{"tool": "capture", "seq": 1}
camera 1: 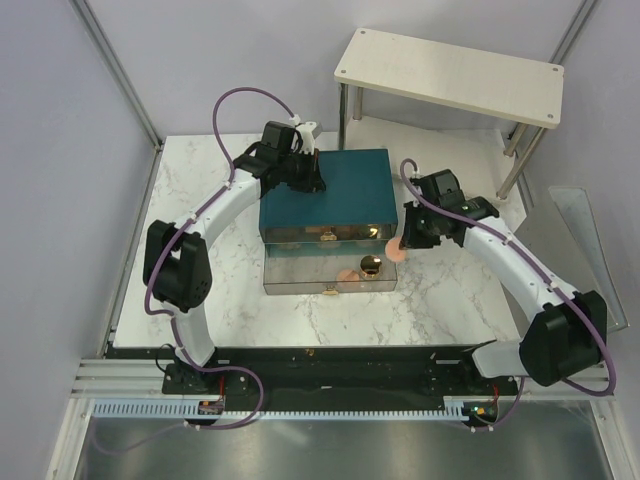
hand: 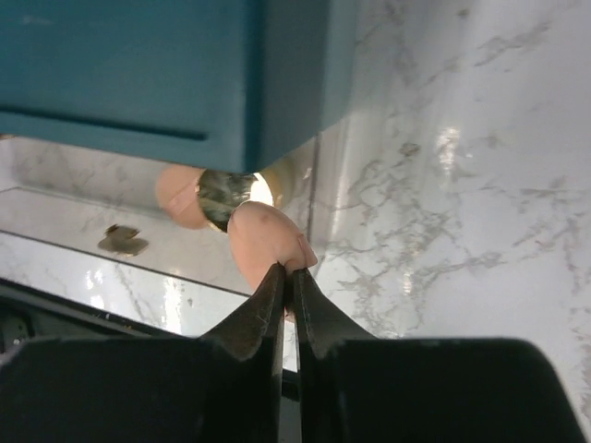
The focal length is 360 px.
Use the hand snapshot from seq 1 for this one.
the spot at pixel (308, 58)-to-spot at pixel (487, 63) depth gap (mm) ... 77
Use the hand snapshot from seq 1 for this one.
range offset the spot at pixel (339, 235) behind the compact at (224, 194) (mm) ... 47
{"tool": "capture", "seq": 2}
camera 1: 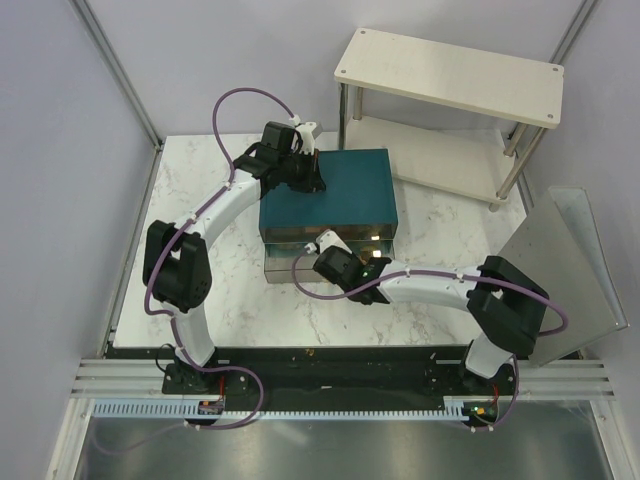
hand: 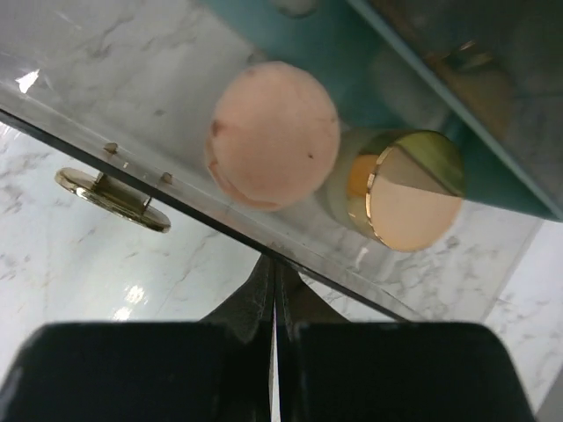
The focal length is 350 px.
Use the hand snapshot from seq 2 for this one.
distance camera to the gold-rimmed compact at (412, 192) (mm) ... 149
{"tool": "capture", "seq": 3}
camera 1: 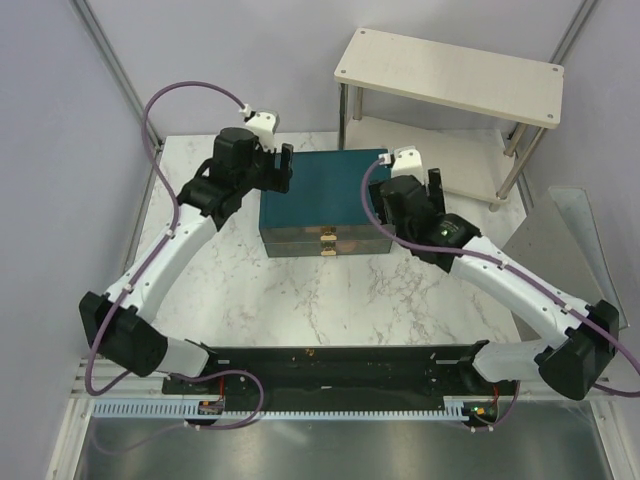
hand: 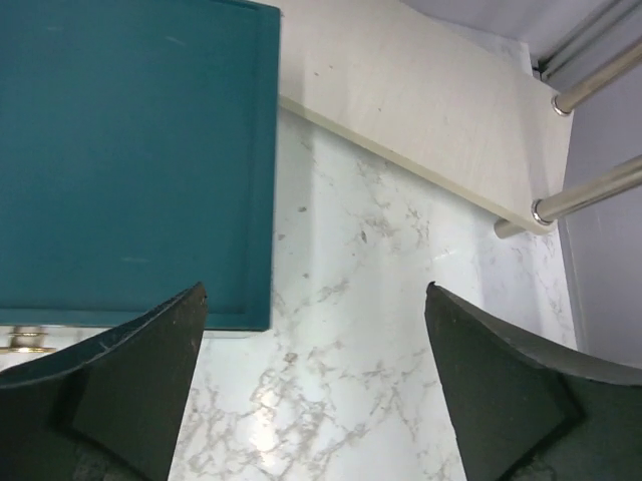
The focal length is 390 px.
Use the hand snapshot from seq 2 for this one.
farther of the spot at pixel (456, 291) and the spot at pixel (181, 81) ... spot at pixel (456, 291)
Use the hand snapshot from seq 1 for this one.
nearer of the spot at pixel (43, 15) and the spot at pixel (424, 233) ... spot at pixel (43, 15)
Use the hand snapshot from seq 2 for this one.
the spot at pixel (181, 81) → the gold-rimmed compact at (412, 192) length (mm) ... 115
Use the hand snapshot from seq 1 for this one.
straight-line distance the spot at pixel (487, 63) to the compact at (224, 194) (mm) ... 179
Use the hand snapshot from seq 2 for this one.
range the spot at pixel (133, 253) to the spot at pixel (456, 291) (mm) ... 231
